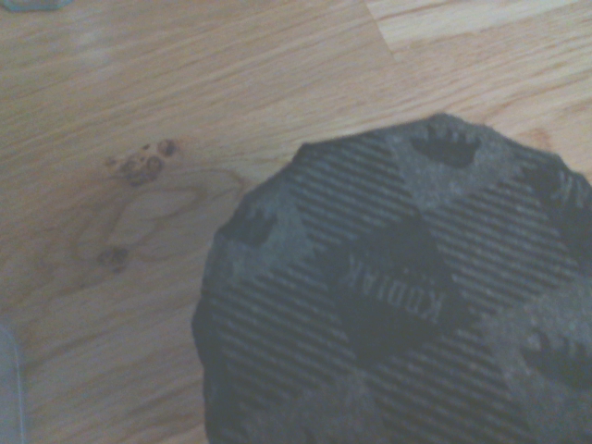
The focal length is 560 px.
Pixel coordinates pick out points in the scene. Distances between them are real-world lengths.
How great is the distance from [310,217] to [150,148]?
0.425 feet

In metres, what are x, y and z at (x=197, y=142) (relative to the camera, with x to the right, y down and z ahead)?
(-0.042, -0.031, 0.237)

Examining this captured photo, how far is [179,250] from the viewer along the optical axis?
0.219m

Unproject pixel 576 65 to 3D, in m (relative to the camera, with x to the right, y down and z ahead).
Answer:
(0.121, -0.066, 0.246)

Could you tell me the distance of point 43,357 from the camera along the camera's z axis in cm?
20.5

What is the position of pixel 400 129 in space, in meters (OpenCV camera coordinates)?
(0.025, -0.022, 0.138)

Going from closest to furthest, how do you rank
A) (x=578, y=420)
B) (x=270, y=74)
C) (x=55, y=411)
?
(x=578, y=420)
(x=55, y=411)
(x=270, y=74)

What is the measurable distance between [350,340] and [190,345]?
0.336 ft

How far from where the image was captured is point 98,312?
0.211m

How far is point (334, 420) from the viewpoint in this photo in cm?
11.2

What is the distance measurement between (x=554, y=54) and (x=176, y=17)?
6.73 inches

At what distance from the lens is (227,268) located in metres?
0.124

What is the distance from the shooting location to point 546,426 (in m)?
0.110

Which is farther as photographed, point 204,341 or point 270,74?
point 270,74

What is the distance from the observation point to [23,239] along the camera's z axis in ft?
0.731

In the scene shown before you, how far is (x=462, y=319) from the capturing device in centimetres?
11.9

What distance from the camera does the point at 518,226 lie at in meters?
0.126

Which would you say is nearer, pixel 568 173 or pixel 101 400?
pixel 568 173

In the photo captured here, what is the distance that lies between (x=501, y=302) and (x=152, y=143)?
0.165 m

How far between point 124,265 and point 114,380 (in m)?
0.043

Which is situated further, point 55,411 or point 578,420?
point 55,411

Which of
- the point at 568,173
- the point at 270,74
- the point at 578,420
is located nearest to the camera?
the point at 578,420
